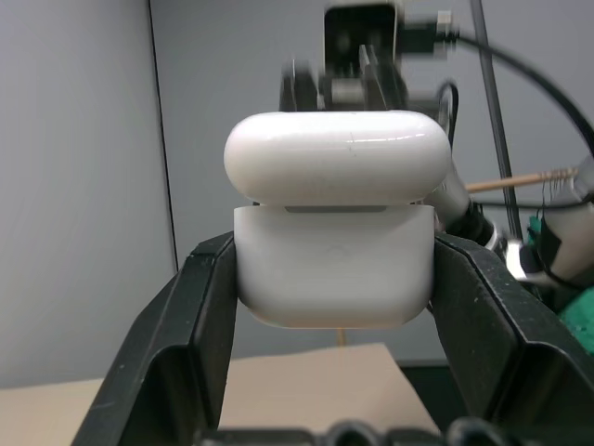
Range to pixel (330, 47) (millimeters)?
About 192mm
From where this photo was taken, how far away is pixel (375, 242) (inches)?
About 3.5in
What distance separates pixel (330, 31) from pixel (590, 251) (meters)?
About 0.254m
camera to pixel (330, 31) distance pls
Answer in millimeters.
About 197mm
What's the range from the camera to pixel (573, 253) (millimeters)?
About 287mm
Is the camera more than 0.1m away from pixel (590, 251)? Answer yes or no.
Yes
